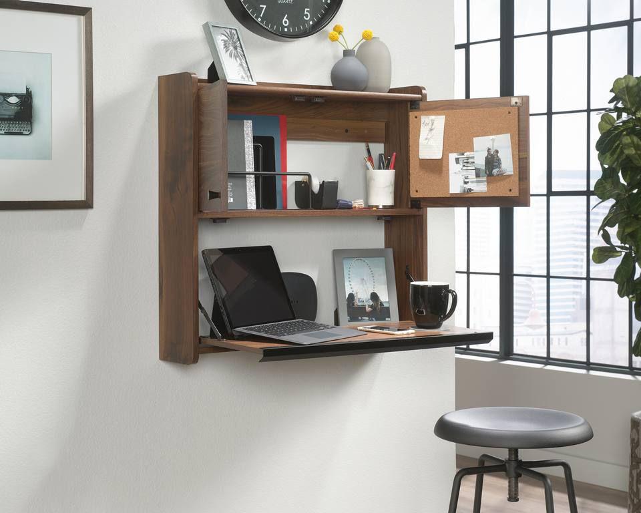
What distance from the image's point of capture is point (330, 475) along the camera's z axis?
2.62 metres

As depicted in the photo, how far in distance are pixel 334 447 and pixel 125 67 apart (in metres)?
1.39

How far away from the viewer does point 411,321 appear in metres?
2.62

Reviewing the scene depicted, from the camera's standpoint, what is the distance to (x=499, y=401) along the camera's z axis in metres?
4.27

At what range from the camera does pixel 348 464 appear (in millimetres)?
2643

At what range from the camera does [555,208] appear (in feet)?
13.8

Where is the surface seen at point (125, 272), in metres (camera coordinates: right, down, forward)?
(-0.57, 0.05, 2.29)

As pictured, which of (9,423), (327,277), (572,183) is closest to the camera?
(9,423)

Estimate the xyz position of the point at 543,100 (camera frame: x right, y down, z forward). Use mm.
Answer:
(1216, -849, 4250)

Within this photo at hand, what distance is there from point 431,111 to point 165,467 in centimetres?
139

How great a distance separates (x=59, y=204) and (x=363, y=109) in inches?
40.8

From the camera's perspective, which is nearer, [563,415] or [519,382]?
[563,415]

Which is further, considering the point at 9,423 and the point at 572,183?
the point at 572,183

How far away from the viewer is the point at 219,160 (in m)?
2.12

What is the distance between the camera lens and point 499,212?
14.5ft

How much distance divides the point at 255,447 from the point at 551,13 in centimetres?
294

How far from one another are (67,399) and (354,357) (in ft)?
3.12

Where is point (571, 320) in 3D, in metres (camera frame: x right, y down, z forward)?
(1.33, 0.34, 4.14)

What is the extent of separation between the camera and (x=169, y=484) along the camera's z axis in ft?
7.72

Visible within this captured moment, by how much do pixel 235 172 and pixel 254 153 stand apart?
0.55ft

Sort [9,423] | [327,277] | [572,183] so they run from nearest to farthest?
[9,423], [327,277], [572,183]

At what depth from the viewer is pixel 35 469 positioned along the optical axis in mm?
2174

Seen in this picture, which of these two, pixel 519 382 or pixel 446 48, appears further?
pixel 519 382
